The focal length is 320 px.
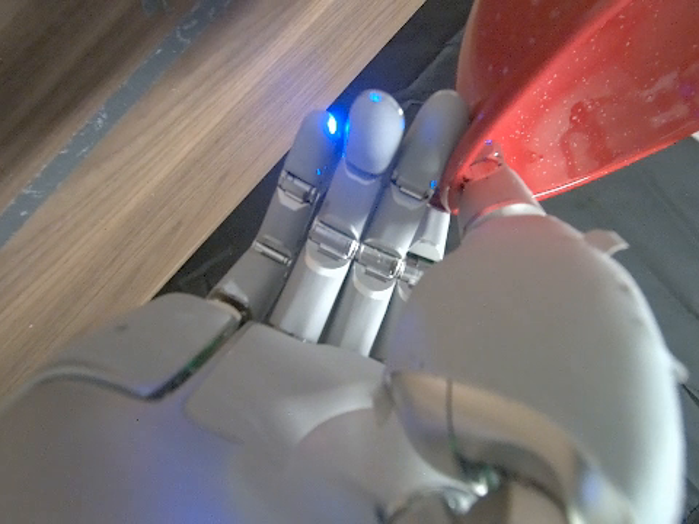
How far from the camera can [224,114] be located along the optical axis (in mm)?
333

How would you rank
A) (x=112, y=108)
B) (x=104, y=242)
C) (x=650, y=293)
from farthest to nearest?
(x=650, y=293)
(x=104, y=242)
(x=112, y=108)

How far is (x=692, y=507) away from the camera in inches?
18.47

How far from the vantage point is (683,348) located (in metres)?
0.471

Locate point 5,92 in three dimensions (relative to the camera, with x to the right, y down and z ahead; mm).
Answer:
(-182, -83, 186)

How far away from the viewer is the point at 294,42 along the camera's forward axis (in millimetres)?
341

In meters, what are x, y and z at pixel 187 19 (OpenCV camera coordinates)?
(-0.111, -0.154, 0.235)

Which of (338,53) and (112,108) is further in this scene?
(338,53)

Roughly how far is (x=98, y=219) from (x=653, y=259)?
71.3cm

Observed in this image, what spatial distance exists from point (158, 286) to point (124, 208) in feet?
0.618

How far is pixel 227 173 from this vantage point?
41.3cm

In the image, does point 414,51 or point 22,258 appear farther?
point 414,51

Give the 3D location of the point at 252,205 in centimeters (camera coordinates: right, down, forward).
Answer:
(-14.3, -7.7, 49.5)

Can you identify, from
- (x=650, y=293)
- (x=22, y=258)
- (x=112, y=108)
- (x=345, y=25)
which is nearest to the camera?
(x=112, y=108)

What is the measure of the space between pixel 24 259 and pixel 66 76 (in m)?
0.147

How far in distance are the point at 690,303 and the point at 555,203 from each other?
257mm

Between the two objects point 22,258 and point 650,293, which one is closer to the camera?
point 22,258

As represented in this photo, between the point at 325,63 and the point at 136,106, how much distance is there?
23.7 centimetres

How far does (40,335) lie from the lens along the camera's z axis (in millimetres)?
347

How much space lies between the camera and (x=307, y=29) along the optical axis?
343 mm

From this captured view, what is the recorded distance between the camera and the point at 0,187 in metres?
0.217

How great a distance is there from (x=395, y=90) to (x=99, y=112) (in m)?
0.388

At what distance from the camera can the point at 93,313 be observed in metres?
0.397
